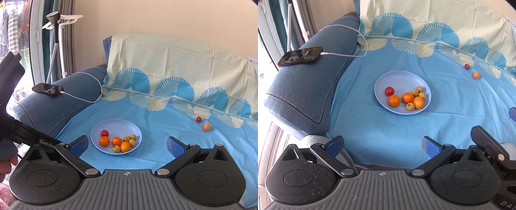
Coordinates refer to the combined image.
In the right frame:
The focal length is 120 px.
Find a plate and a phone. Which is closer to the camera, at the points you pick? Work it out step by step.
Plate: at (401, 77), depth ~ 43.8 cm
Phone: at (300, 55), depth ~ 27.1 cm
Comparison: 27.1 < 43.8
Closer to the camera: phone
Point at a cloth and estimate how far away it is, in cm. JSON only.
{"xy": [380, 126], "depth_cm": 33.8}
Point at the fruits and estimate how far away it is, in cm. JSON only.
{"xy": [407, 97], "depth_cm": 36.2}
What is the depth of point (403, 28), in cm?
56.2
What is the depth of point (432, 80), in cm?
45.2
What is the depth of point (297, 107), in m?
0.23
